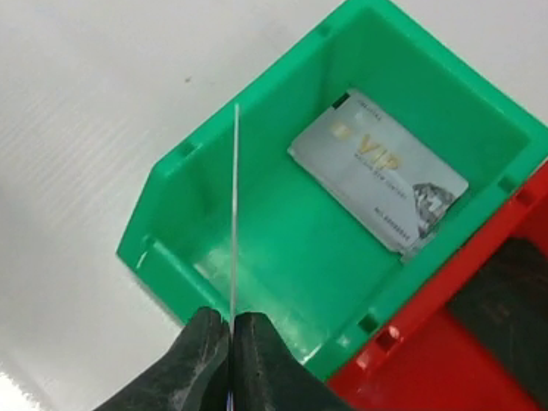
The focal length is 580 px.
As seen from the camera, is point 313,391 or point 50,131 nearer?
point 313,391

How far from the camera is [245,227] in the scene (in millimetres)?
331

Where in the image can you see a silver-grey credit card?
(234, 196)

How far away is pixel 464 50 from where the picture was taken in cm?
37.7

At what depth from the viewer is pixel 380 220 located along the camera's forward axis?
32.6cm

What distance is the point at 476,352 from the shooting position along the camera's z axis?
0.309 metres

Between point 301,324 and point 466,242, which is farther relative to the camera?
point 301,324

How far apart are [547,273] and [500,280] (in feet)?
0.085

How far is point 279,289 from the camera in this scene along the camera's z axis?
320 millimetres

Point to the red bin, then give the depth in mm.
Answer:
(436, 366), 306 mm

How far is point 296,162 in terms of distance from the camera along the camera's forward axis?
341mm

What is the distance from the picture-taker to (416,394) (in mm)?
301

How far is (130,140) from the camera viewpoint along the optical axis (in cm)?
35.3

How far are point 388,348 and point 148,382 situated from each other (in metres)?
0.163

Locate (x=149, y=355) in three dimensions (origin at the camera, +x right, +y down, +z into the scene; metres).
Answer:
(-0.068, 0.082, 0.309)

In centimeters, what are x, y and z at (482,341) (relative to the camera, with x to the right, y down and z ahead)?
(10.9, 7.1, 30.3)

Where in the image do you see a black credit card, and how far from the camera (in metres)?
[547, 329], 0.305 metres

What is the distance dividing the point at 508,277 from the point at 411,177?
0.075 meters

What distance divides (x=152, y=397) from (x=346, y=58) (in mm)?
262

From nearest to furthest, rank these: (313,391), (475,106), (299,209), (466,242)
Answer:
(313,391) → (466,242) → (475,106) → (299,209)
